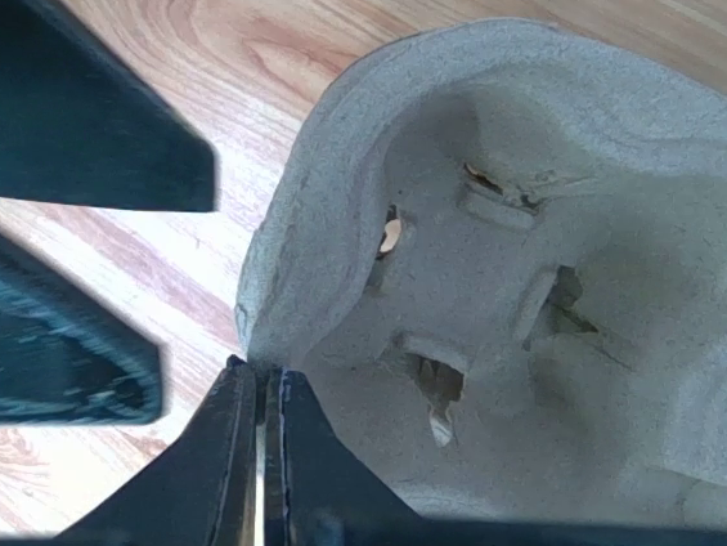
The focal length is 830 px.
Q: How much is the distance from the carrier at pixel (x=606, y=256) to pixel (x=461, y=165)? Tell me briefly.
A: My estimate is 4.1 cm.
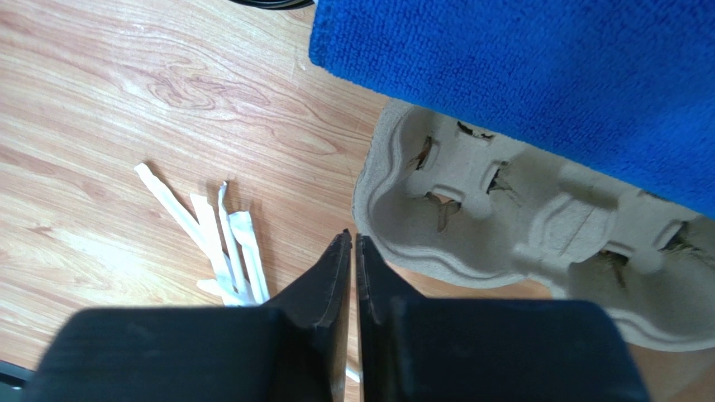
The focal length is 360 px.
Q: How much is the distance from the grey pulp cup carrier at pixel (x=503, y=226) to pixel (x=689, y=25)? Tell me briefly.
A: My estimate is 14.0 cm.
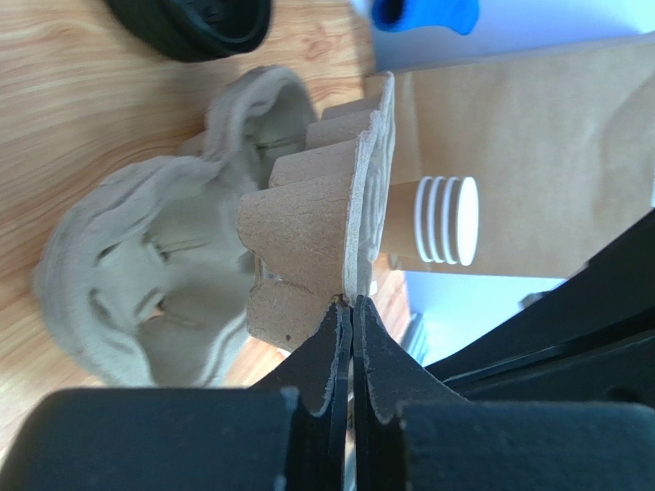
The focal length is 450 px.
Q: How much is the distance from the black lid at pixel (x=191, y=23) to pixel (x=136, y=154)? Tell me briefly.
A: My estimate is 7.5 cm.
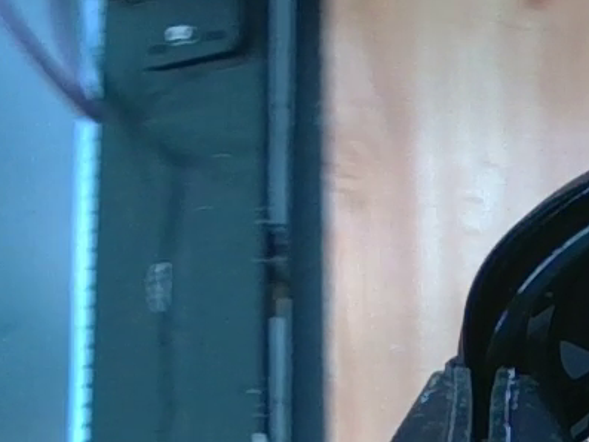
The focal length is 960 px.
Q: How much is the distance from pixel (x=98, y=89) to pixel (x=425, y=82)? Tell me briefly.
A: My estimate is 21.3 cm.
